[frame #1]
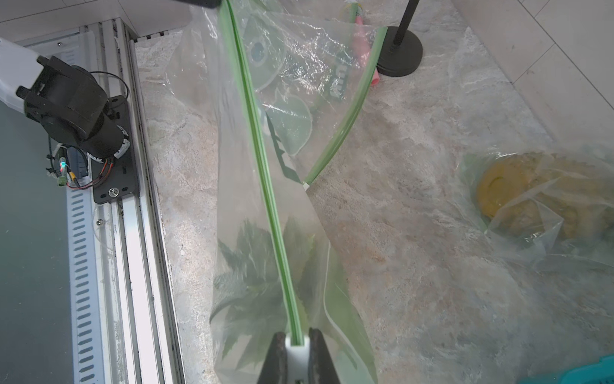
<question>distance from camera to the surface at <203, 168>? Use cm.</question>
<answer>44.5</answer>
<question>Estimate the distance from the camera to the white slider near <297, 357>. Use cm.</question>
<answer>7.6</answer>
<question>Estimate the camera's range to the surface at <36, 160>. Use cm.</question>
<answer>43.6</answer>
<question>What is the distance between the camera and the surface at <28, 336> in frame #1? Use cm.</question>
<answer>34.1</answer>
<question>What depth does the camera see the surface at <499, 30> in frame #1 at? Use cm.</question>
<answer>53.6</answer>
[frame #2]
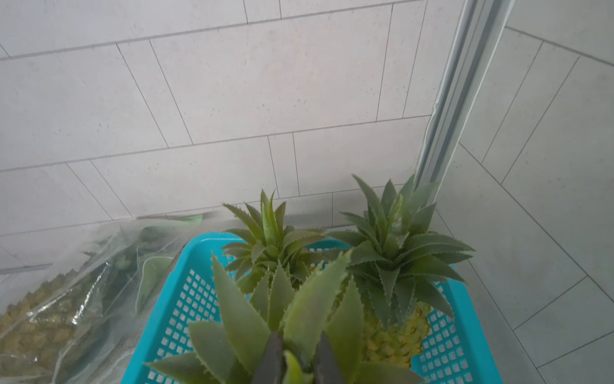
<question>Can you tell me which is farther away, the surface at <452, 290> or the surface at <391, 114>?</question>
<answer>surface at <391, 114></answer>
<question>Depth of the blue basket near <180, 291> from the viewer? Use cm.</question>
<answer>32.8</answer>
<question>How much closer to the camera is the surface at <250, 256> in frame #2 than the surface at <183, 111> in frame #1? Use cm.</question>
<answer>24.6</answer>
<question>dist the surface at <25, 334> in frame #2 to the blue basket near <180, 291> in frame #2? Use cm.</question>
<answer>17.2</answer>
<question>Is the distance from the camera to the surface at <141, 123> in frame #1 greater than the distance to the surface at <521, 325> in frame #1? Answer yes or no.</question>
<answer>yes</answer>
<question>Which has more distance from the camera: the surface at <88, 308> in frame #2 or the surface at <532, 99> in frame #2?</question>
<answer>surface at <88, 308> in frame #2</answer>
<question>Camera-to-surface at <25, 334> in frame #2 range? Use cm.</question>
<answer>27.3</answer>
